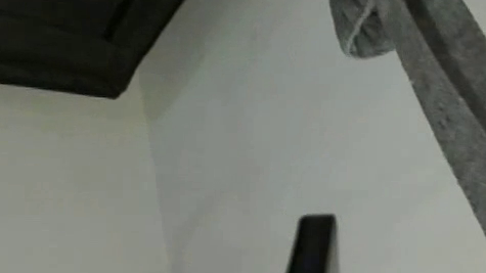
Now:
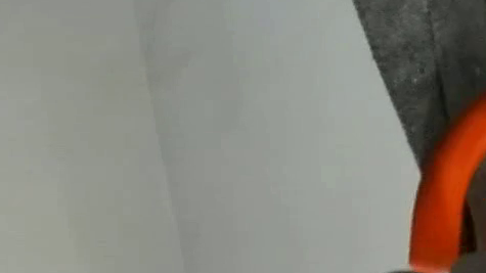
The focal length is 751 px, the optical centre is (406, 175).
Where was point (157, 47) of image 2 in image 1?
[186, 264]
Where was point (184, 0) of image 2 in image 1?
[216, 220]
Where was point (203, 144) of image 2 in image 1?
out of view
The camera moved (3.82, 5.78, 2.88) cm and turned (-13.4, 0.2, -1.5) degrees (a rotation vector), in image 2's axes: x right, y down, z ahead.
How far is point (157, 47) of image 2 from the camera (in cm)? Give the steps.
Match in image 1: (186, 264)
Lens distortion: small
Corrected for the turn = (186, 264) rotated by (13.4, -0.2, 1.5) degrees = (183, 82)
Shift in y = 82 − 47 = 35 px
Pixels from centre = 82 − 175 = -93 px
Depth = (focal length × move down − pixels from centre × move ahead) / shift = (751 × 5.78 − (-93) × 2.88) / 35 = (4340.78 − (-267.84)) / 35 = 4608.62 / 35 = 131.7 cm
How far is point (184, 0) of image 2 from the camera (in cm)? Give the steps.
Match in image 1: (216, 220)
Lens distortion: small
Corrected for the turn = (216, 220) rotated by (13.4, -0.2, 1.5) degrees = (212, 38)
Shift in y = 38 − 0 = 38 px
Pixels from centre = 38 − 175 = -137 px
Depth = (focal length × move down − pixels from centre × move ahead) / shift = (751 × 5.78 − (-137) × 2.88) / 38 = (4340.78 − (-394.56)) / 38 = 4735.34 / 38 = 124.6 cm
